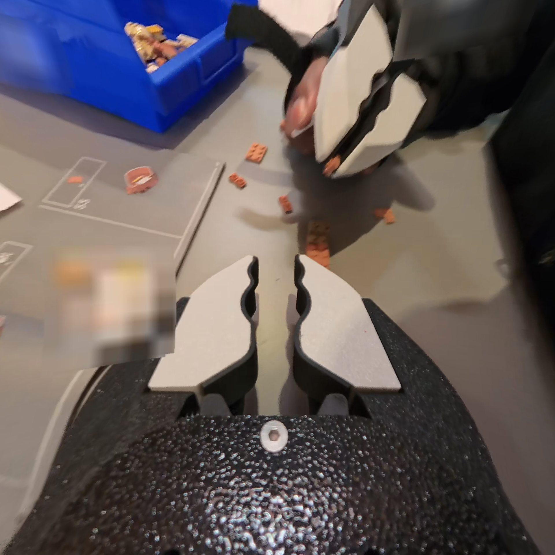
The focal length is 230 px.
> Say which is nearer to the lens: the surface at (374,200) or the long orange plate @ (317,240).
long orange plate @ (317,240)
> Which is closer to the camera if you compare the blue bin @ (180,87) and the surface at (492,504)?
surface at (492,504)
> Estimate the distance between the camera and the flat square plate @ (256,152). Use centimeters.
23.5
